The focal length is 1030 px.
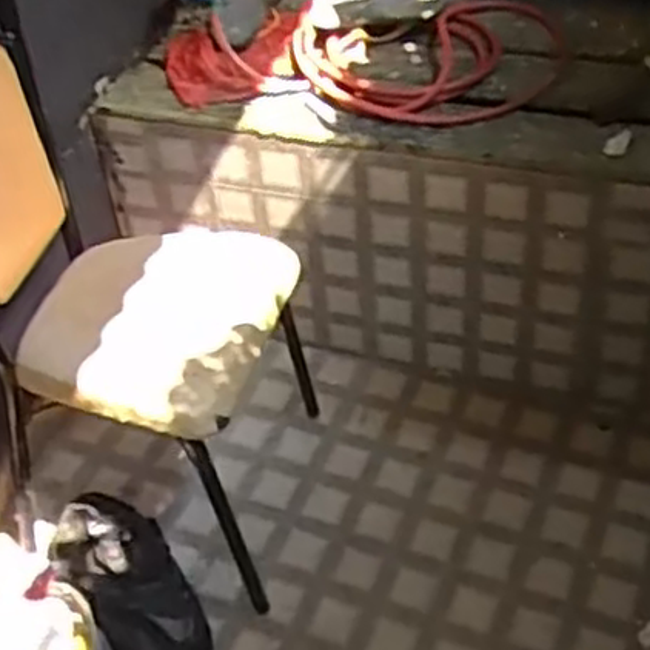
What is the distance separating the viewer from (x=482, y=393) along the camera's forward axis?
6.814ft

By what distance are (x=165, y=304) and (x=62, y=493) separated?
24.16 inches

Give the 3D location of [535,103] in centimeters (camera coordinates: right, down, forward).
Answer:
(37.3, -39.3, 181.9)

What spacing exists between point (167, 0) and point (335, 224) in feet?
2.004

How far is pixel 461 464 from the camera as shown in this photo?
6.370 feet

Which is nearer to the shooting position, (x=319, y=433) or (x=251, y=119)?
(x=251, y=119)

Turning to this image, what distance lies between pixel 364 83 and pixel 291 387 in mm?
613

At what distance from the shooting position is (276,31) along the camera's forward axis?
2002mm

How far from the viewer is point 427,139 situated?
1769 mm

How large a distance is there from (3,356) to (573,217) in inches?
37.59

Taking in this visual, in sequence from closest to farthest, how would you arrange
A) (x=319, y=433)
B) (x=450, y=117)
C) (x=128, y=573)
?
(x=128, y=573) → (x=450, y=117) → (x=319, y=433)

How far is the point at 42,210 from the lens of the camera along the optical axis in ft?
4.939

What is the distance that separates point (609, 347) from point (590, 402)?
0.135 m

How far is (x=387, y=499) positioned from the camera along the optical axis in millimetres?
1899

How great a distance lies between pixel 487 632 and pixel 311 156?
33.88 inches

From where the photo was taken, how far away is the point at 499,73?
74.25 inches

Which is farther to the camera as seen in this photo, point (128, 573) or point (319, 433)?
point (319, 433)

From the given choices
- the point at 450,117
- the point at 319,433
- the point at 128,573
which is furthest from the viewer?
the point at 319,433

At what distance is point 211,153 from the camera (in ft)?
6.125

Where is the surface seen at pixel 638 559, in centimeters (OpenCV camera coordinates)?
(53.8, 40.2, 180.1)

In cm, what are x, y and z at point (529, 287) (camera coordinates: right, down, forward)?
(37.2, -6.9, 188.1)

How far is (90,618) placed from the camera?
156.1 cm

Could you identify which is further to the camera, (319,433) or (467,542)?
(319,433)
